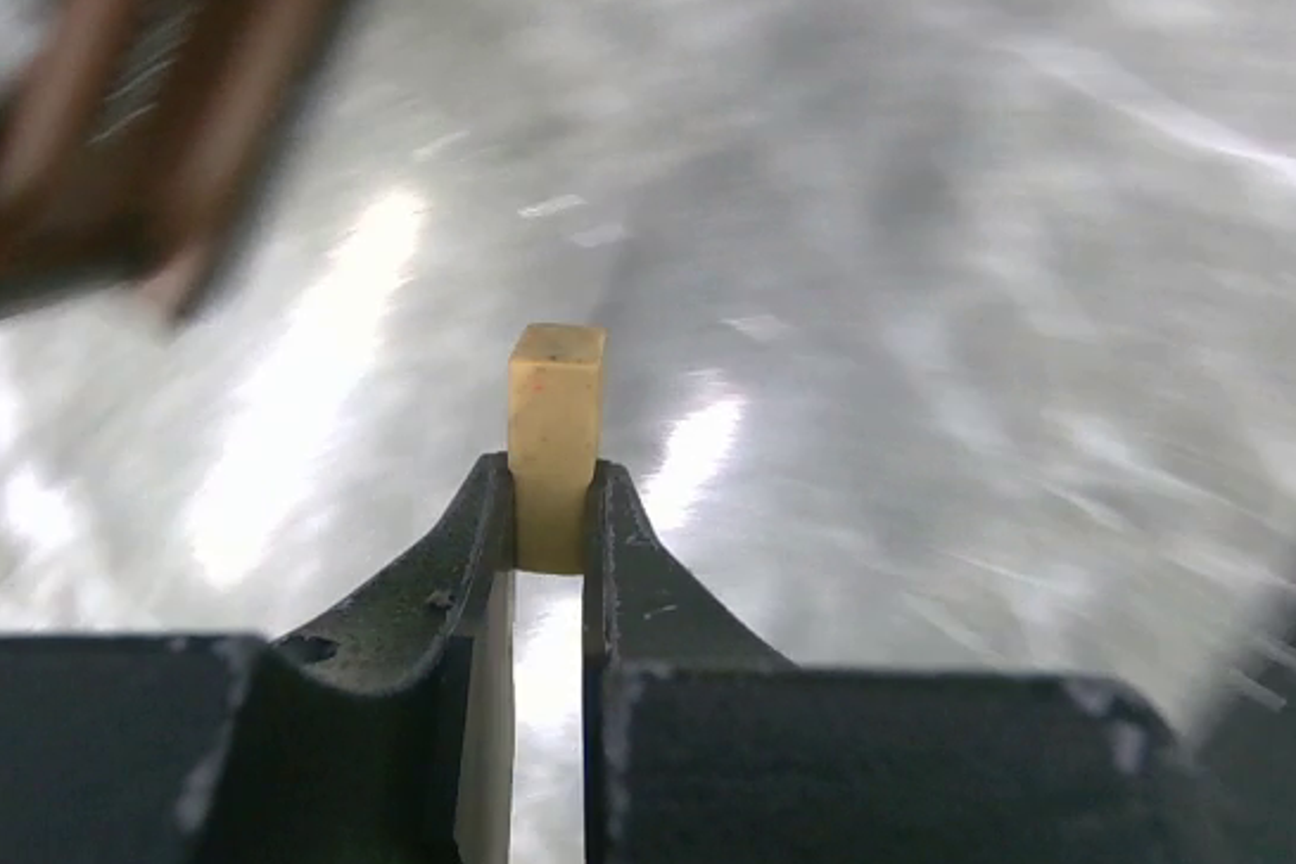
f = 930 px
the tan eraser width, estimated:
12 mm
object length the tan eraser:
36 mm
